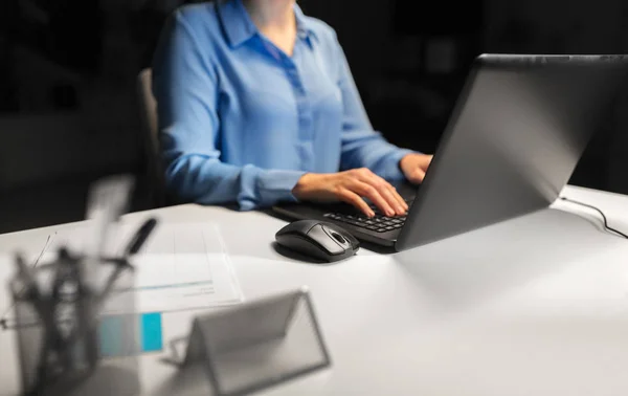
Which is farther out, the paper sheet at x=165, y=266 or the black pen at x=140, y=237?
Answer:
the paper sheet
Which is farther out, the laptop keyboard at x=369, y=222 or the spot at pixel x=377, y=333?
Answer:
the laptop keyboard at x=369, y=222
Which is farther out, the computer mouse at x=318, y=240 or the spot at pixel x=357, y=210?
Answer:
the spot at pixel x=357, y=210
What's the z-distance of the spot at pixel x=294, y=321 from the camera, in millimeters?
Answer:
890 mm
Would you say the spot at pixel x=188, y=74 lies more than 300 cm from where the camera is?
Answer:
no
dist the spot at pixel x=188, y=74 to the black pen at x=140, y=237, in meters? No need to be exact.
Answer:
0.74 m
